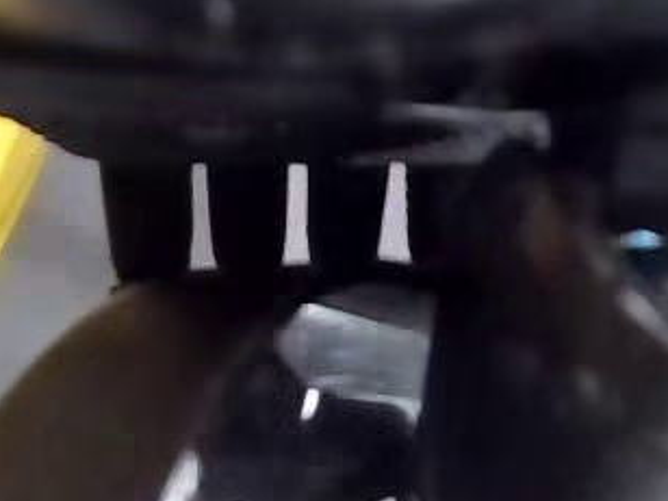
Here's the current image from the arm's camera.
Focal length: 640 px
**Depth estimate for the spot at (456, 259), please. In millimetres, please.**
The range from the camera to the spot at (456, 259) is 62 millimetres.

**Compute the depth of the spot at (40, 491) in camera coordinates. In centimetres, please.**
In camera coordinates, the spot at (40, 491) has a depth of 6.4 centimetres.

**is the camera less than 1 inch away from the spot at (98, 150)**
No

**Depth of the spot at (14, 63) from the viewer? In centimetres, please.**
From the lens, the spot at (14, 63) is about 5.1 centimetres away.

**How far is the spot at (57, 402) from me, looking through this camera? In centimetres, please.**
Looking through the camera, the spot at (57, 402) is about 7.2 centimetres away.

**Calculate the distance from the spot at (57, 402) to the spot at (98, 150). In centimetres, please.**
The spot at (57, 402) and the spot at (98, 150) sit about 2.9 centimetres from each other.

